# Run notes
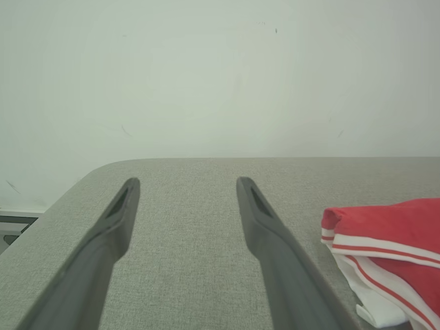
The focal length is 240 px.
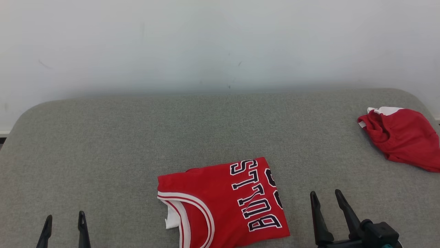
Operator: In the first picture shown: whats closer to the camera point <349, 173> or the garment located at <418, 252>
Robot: the garment located at <418, 252>
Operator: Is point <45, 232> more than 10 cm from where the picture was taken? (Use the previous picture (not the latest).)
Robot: yes
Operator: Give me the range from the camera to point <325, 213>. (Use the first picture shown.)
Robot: 26.2 cm
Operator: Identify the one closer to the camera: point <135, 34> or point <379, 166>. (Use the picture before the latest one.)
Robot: point <379, 166>
